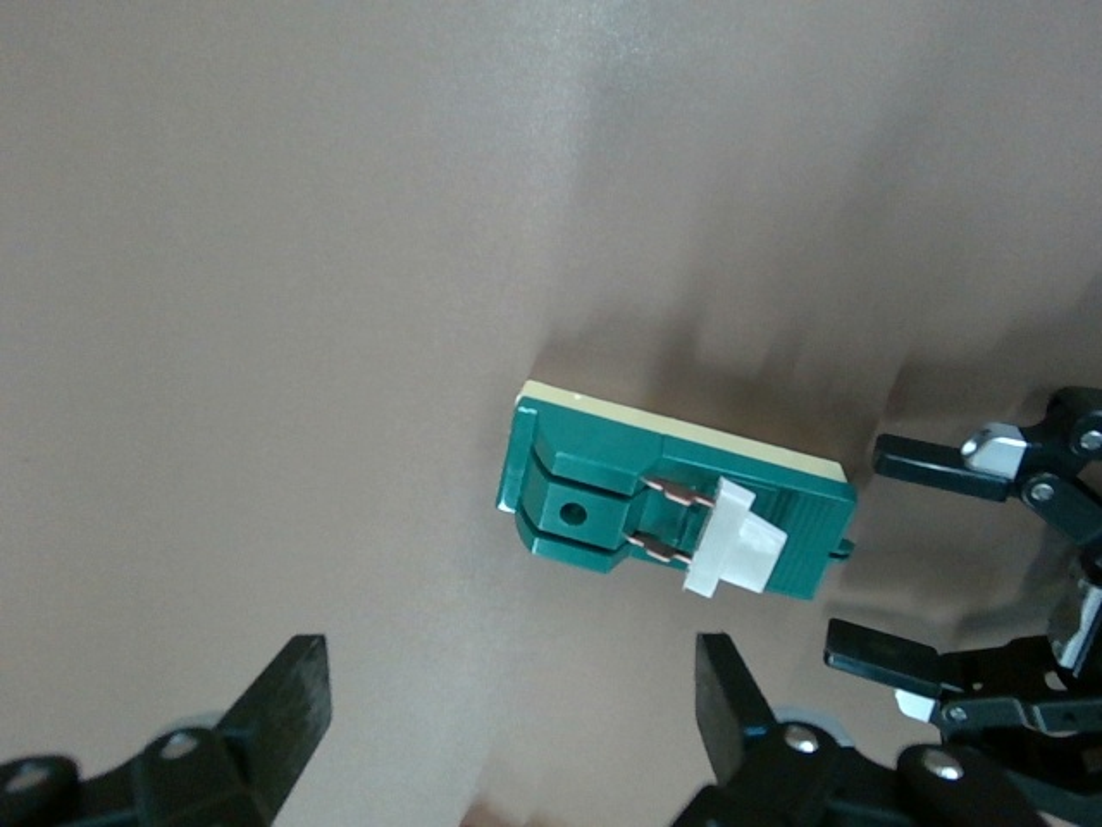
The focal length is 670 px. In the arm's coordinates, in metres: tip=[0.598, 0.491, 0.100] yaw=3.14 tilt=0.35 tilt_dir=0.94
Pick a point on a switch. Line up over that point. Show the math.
Switch: at (594, 474)
Where the gripper would land: (557, 533)
Offset right in the image ~ 0.012 m
Offset up in the image ~ 0.022 m
Image right, in the arm's axes = (cos(yaw), sin(yaw)) = (cos(3.14), sin(3.14)) = (-1.000, 0.002)
Image up, in the arm's axes = (-sin(yaw), cos(yaw)) = (-0.002, -1.000)
Move = offset right * image right + offset up * image up = 0.012 * (-1.000, 0.002) + 0.022 * (-0.002, -1.000) = (-0.012, -0.022) m
New position = tip + move = (0.598, 0.491) + (-0.012, -0.022) = (0.586, 0.469) m
Distance to move = sqrt((-0.012)**2 + (-0.022)**2) = 0.025 m
Lined up before moving (within 0.02 m)? 0.025 >= 0.02, so no
